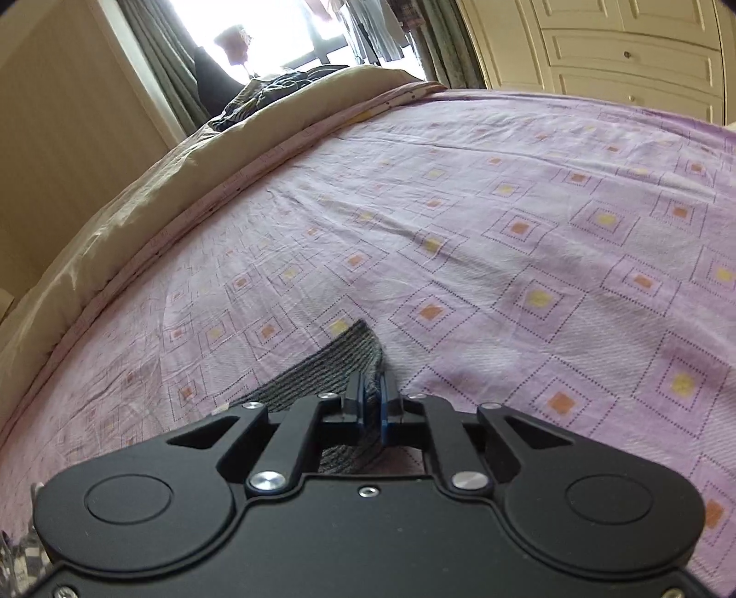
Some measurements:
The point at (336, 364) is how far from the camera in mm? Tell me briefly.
166 millimetres.

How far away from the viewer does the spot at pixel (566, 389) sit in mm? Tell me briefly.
Depth: 126 millimetres.

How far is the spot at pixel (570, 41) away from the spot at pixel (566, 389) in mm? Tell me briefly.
Straight line: 1605 millimetres.

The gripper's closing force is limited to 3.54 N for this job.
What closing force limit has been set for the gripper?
The closing force limit is 3.54 N.

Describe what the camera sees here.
A bed covered with a pale purple sheet, patterned with dotted squares that have orange or yellow centres, fills most of the view. A dark grey ribbed piece of fabric lies on it just beyond the black gripper at the bottom. Behind the bed are a bright window with curtains, some hanging clothes and cream cabinets with drawers.

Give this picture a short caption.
Gripper near dark fabric on a bed

